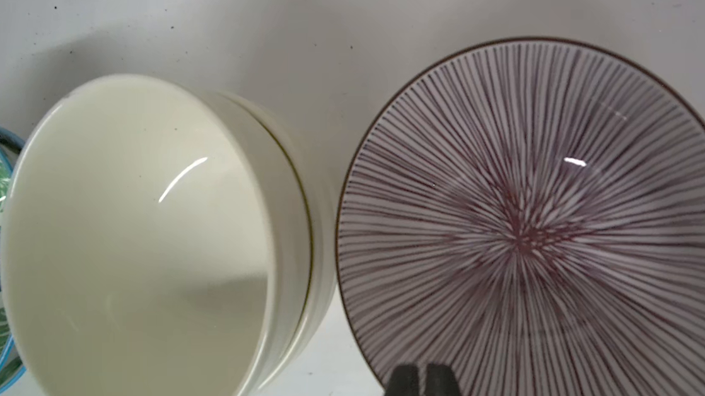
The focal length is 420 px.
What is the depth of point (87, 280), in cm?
16.6
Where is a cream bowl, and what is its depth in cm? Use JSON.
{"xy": [163, 284], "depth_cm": 18.4}
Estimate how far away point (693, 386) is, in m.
0.111
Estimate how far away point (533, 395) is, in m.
0.133
